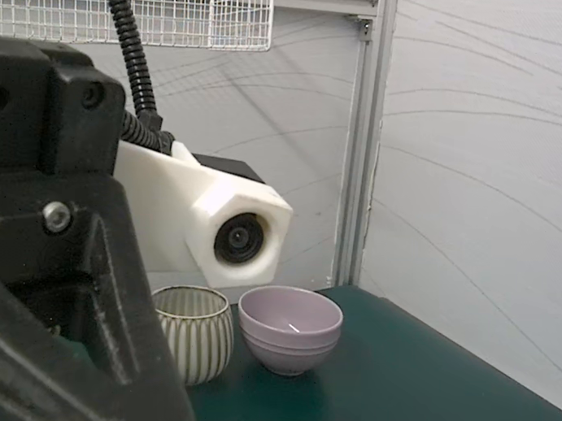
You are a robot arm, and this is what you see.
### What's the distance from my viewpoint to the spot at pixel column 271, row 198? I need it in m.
0.198 m

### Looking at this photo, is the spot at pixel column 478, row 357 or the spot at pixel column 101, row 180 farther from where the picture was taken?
The spot at pixel column 478, row 357

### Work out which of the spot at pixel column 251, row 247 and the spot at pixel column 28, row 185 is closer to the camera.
The spot at pixel column 28, row 185

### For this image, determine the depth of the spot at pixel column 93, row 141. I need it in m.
0.149 m

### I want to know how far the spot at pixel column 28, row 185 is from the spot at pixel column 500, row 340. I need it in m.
0.664 m

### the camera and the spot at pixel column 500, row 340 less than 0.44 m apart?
No

